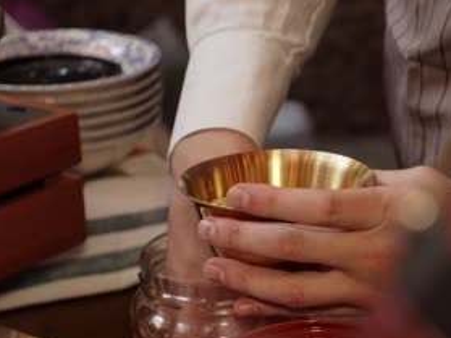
Who's closer to the camera, the glass jar at (x=180, y=308) or the striped cloth at (x=102, y=248)?
glass jar
Who's closer to the camera, the spot at (x=223, y=18) or the spot at (x=295, y=178)?
spot at (x=295, y=178)
Say how far the striped cloth at (x=102, y=248) is from the glass jar at (x=180, y=308). In cm, please.
21.8
Tell me the distance between the patterned plate at (x=80, y=46) and the spot at (x=134, y=107). In cm, please.
10.0
Say the depth of the spot at (x=201, y=59). In cm, please.
117.8
Can you tell how far the patterned plate at (x=80, y=46) is from the camera in cm?
131.4
depth of the spot at (x=134, y=107)
In cm, please.
125.6
